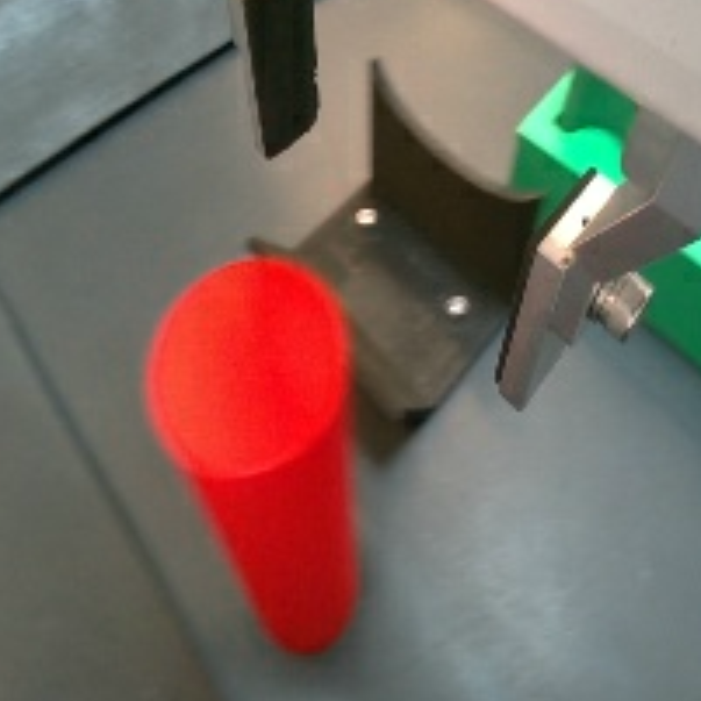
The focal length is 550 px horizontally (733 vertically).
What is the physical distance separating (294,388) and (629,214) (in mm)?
80

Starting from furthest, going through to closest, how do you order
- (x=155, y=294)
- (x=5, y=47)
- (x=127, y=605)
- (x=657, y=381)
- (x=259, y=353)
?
1. (x=5, y=47)
2. (x=155, y=294)
3. (x=657, y=381)
4. (x=127, y=605)
5. (x=259, y=353)

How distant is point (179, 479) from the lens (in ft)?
0.957

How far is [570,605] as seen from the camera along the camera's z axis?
0.837ft

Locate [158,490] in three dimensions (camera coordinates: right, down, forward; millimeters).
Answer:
(-101, 55, 289)

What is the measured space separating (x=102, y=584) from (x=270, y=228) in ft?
0.632

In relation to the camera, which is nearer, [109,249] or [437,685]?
[437,685]

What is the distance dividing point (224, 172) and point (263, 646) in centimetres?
24.4

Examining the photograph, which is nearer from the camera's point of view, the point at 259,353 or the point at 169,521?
the point at 259,353

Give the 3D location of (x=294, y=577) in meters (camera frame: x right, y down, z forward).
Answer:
(-0.018, 0.055, 0.179)

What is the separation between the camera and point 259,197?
37.7 cm

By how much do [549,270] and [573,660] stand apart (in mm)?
188

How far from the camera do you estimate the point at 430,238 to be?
34.6 centimetres

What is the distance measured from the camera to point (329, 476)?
0.496ft

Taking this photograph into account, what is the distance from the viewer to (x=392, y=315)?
0.322m

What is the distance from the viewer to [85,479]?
27.7 centimetres

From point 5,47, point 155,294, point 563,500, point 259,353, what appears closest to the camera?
point 259,353

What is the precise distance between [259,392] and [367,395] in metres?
0.175

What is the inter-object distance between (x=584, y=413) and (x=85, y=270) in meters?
0.313

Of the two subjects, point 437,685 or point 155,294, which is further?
point 155,294

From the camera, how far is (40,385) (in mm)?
306

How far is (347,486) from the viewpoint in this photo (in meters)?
0.176

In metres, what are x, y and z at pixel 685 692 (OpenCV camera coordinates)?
(0.149, 0.114, 0.238)
